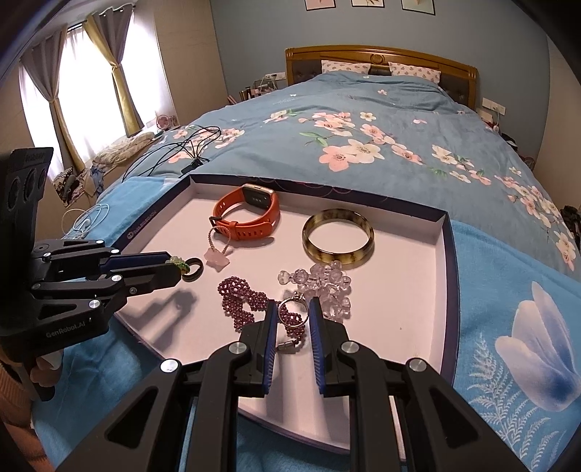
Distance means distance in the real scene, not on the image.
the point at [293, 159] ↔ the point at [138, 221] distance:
31.6 cm.
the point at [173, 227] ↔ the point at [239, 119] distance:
87.7 cm.
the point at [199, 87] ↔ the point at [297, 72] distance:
114.0 cm.
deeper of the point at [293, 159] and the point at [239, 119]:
The point at [239, 119].
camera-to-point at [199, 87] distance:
187.0 cm.
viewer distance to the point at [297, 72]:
167.3 cm.
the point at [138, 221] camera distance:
20.7 cm.
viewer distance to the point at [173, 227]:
23.4 cm.
